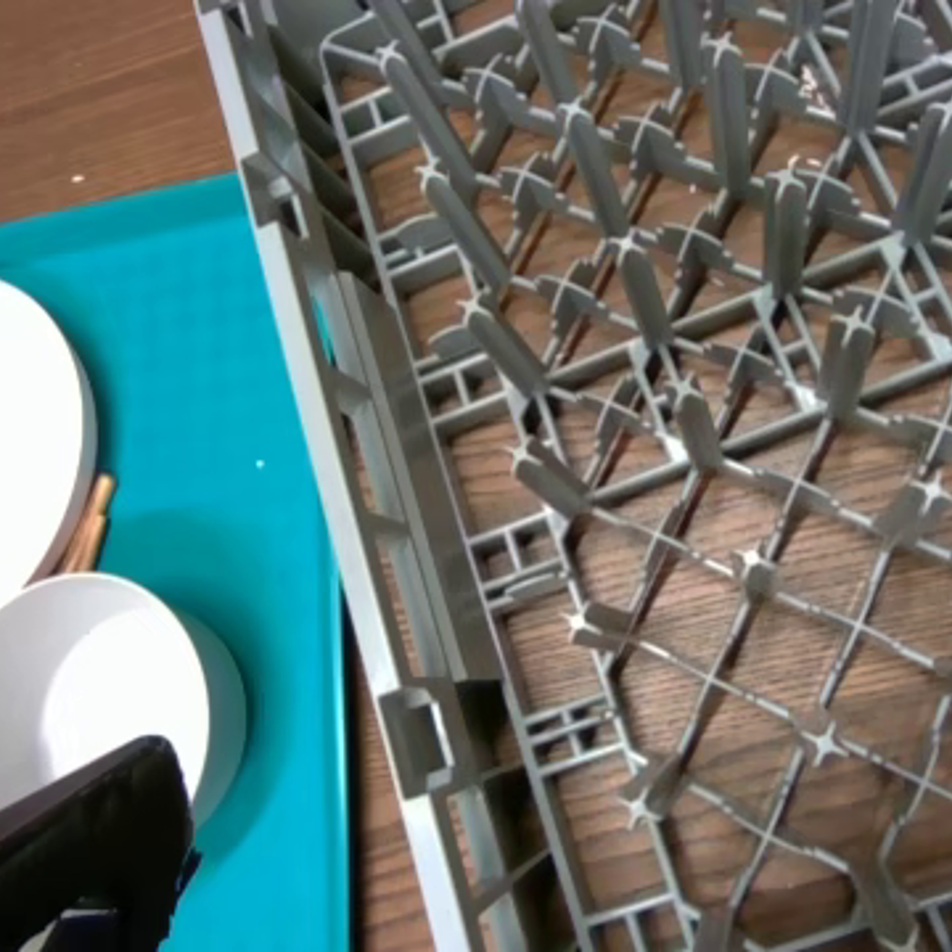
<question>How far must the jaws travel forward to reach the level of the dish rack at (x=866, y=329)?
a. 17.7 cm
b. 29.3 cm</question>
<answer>a</answer>
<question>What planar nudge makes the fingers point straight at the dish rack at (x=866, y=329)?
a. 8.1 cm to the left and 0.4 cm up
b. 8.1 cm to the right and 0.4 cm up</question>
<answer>b</answer>
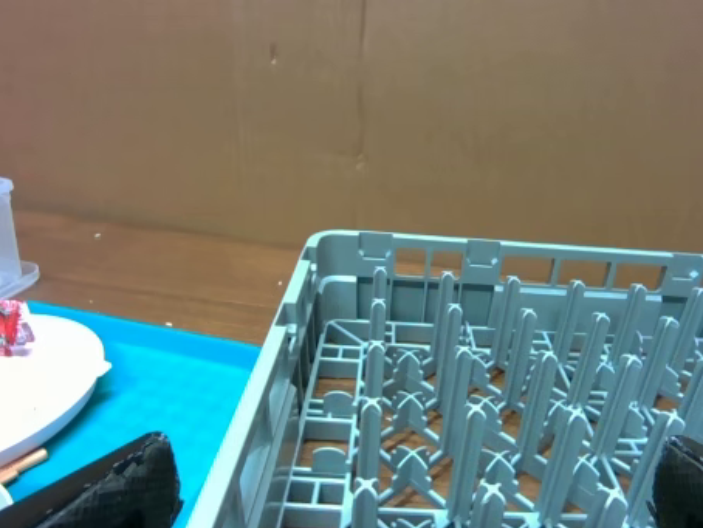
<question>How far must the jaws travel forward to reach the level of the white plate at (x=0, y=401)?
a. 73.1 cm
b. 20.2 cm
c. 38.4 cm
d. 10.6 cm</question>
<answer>b</answer>
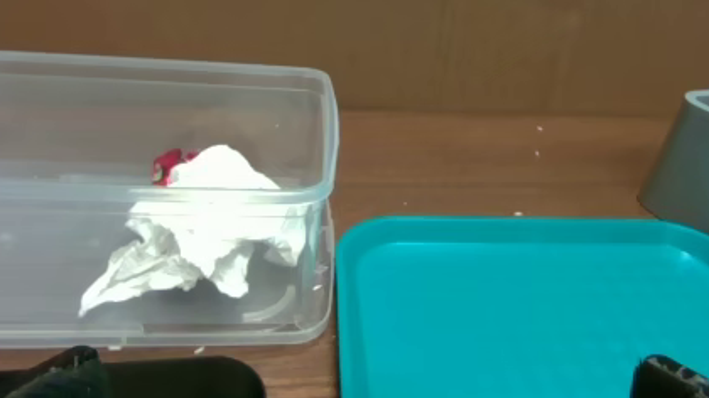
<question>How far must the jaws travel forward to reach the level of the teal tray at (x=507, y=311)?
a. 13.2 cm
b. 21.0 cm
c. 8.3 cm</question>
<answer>b</answer>
